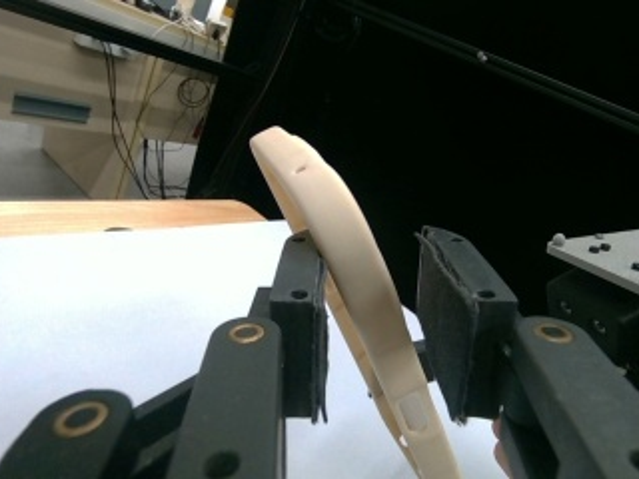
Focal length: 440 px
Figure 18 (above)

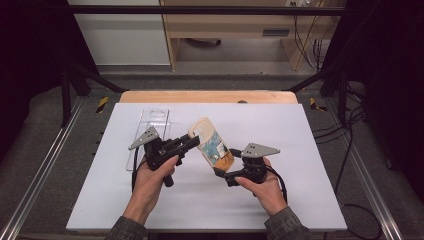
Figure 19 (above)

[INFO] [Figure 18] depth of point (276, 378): 5.9 cm
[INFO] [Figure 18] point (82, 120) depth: 142.9 cm
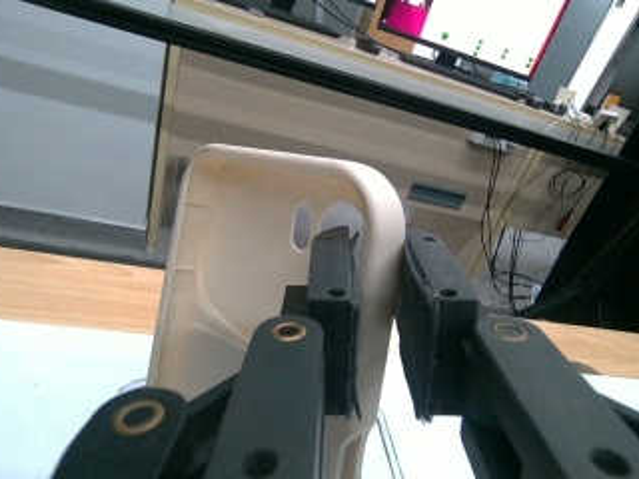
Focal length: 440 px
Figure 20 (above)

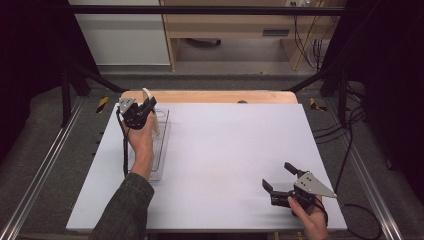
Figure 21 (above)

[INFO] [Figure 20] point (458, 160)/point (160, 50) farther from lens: point (458, 160)
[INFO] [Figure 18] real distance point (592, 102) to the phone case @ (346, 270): 115.1 cm
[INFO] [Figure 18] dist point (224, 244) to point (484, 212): 89.9 cm
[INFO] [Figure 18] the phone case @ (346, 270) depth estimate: 9.5 cm
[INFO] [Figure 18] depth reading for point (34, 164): 175.3 cm
